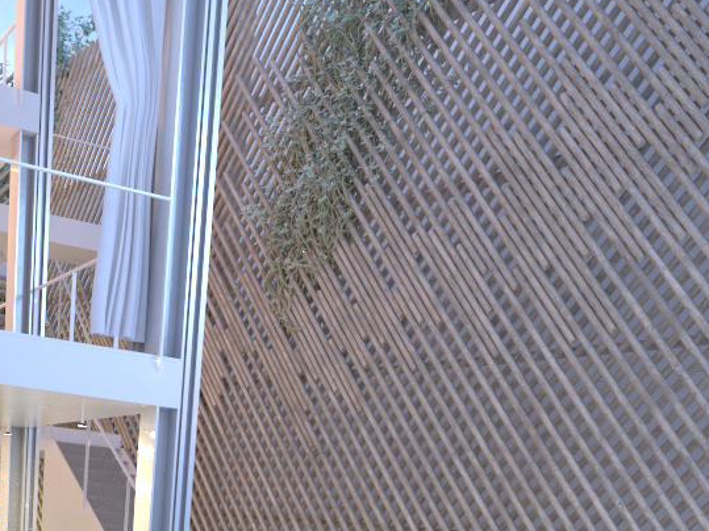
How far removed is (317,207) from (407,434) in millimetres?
1481

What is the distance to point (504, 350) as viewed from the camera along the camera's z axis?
520 centimetres

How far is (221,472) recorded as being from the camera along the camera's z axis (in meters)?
6.80

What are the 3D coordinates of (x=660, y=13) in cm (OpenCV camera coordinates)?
(112, -82, 501)

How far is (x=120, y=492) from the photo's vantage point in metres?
7.32

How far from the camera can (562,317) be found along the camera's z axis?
16.4 feet

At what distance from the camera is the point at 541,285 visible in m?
5.14

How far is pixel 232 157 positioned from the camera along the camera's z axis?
24.3 feet

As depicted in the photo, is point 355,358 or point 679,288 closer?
point 679,288

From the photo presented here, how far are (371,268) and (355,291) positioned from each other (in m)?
0.14

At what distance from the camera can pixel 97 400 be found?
3.90 meters

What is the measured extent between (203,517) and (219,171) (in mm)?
2070

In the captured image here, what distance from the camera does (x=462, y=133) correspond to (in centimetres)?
576

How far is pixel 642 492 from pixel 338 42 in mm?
3203

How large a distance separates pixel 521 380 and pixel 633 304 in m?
0.58

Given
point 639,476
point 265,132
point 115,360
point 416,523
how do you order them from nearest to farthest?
point 115,360 < point 639,476 < point 416,523 < point 265,132

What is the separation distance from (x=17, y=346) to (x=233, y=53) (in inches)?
164

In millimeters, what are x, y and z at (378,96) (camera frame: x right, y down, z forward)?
(99, -744, 6303)

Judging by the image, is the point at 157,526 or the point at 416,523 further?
the point at 416,523

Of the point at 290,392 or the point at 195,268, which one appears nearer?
the point at 195,268

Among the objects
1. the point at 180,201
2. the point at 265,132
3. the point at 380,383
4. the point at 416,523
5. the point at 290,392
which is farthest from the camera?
the point at 265,132

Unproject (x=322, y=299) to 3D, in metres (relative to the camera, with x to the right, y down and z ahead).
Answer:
(-0.16, 0.17, 6.32)

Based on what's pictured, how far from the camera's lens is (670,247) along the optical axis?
4677 mm
